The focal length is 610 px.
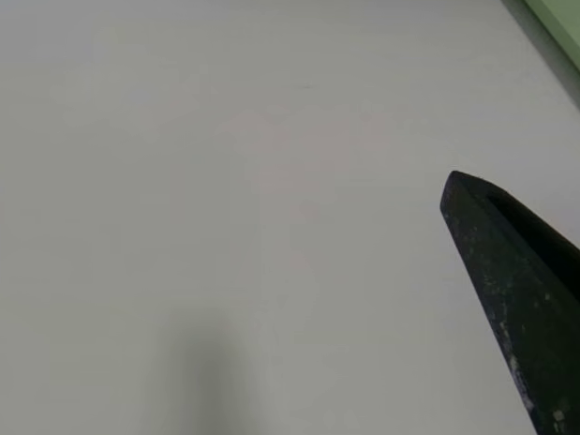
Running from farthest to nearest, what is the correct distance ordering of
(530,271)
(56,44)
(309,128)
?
1. (56,44)
2. (309,128)
3. (530,271)

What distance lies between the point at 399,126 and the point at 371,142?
2.2 centimetres

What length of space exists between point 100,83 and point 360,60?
14.4 cm

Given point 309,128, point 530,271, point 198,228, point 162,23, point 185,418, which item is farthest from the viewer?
point 162,23

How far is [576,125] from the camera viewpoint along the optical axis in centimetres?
32.7

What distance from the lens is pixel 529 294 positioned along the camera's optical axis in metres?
0.103

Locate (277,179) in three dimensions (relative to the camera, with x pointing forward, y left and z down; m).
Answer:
(0.265, 0.006, -0.016)

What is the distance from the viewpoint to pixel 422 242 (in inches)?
9.90

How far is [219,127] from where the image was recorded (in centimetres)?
28.5

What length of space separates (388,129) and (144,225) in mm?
131

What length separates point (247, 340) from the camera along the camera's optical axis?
8.09 inches

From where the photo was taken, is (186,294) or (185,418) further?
(186,294)

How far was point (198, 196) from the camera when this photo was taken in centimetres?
25.1

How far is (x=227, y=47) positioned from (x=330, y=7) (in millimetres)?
85

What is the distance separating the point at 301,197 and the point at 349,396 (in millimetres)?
90

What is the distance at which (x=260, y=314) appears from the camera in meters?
0.214

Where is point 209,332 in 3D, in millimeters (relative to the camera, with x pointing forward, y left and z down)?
(205, 28, 39)

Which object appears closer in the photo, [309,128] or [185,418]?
[185,418]

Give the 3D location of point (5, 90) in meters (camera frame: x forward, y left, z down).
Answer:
(0.284, 0.143, -0.065)

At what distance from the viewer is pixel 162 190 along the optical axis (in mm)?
249

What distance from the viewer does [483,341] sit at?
0.222 meters

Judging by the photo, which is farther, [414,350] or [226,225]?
[226,225]

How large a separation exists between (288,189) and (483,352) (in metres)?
0.096
